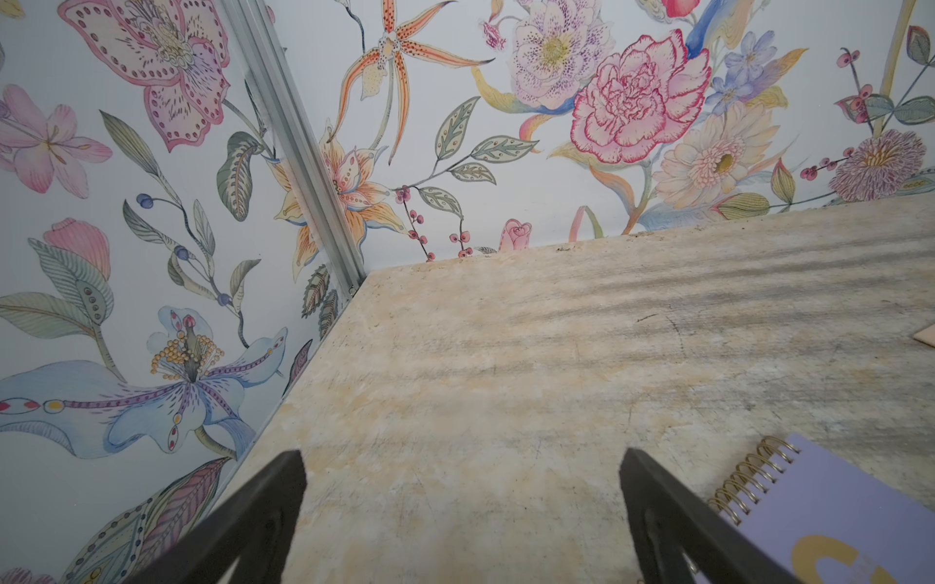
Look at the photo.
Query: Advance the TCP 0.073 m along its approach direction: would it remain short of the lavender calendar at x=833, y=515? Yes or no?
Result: No.
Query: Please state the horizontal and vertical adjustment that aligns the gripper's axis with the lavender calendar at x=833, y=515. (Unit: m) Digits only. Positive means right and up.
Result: 0.183, -0.080
